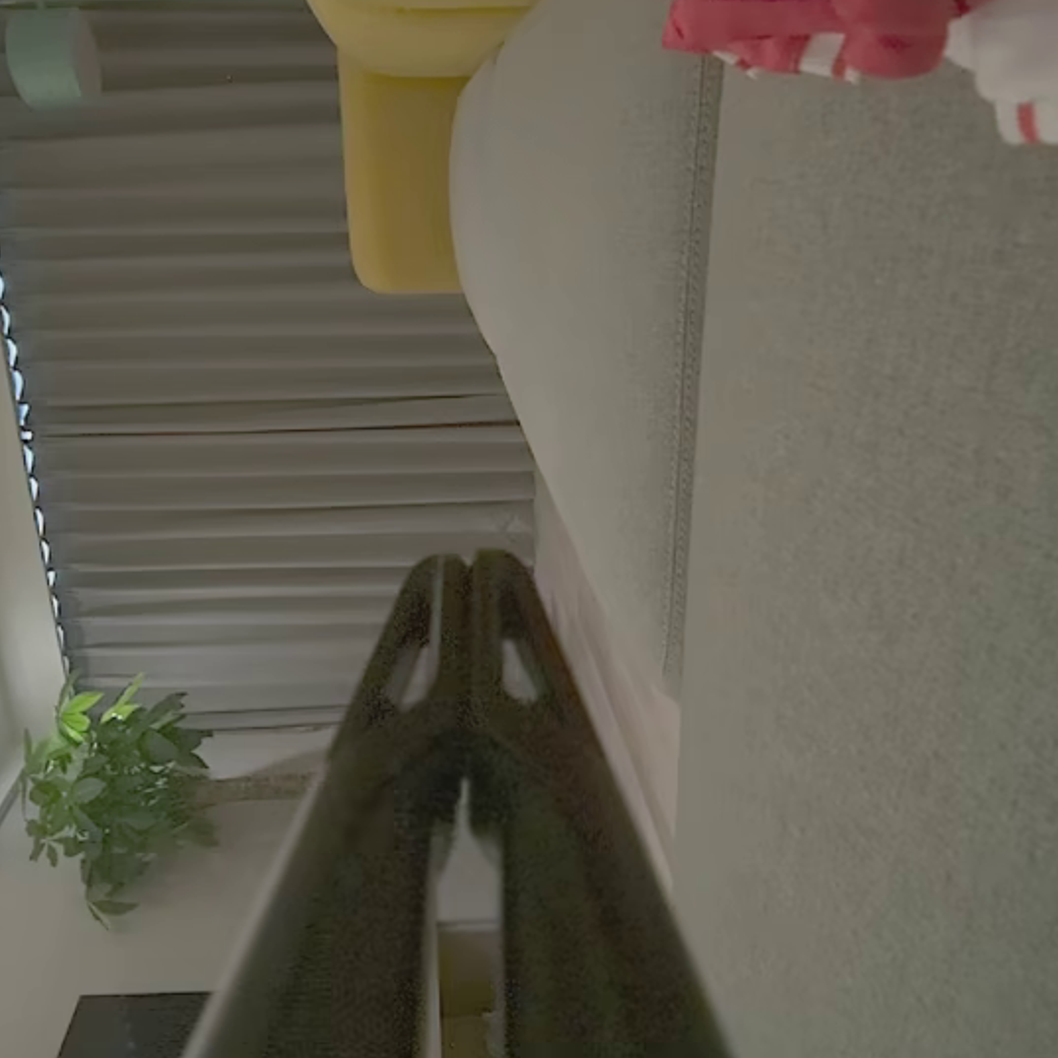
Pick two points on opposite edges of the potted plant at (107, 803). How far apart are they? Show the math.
True size ≈ 58.1 cm
Opposite edges: (26, 817), (199, 788)
Apparent size = √((199 − 26)² + (817 − 788)²) = 175 px
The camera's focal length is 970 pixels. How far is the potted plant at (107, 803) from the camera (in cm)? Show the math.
Depth = focal length × true size / apparent size = 970 × 58.1 / 175 = 322.0 cm
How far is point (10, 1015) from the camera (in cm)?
287.5
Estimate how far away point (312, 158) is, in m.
3.418
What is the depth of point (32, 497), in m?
3.783
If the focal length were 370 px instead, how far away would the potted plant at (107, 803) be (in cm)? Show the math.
Depth = focal length × true size / apparent size = 370 × 58.1 / 175 = 122.8 cm
